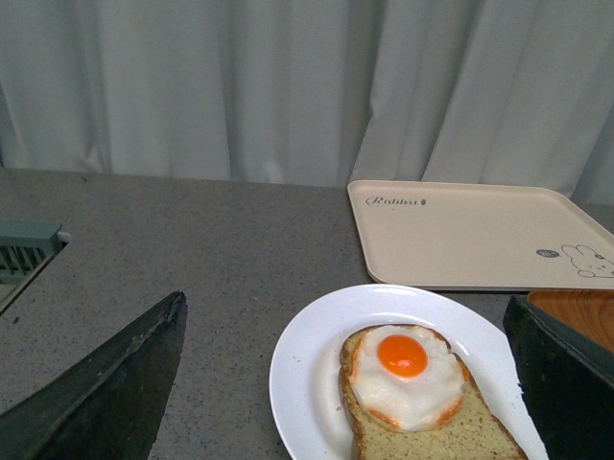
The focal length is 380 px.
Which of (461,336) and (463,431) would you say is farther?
(461,336)

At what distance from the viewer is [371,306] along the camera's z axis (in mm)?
383

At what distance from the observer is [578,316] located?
0.429 metres

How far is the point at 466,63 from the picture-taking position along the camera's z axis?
0.544m

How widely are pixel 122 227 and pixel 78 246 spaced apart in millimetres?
62

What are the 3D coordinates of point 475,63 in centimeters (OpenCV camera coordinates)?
(24.2, -24.7, 54.5)

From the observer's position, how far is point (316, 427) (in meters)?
0.282

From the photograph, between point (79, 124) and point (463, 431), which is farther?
point (79, 124)

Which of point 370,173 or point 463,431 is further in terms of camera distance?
point 370,173

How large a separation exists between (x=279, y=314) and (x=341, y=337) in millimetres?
77

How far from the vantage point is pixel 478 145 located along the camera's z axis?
0.628 meters

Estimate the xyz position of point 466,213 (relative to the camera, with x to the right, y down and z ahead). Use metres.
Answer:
(0.258, -0.036, 0.616)

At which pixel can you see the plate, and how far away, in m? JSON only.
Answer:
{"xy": [307, 374], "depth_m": 0.319}

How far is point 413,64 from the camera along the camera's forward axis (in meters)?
0.548

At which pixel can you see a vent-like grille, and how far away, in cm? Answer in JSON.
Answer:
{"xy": [24, 254], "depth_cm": 46.0}

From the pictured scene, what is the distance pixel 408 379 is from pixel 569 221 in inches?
19.60

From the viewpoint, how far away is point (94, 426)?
0.063m

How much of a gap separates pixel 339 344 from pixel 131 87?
0.483m

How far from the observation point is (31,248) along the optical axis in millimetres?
458
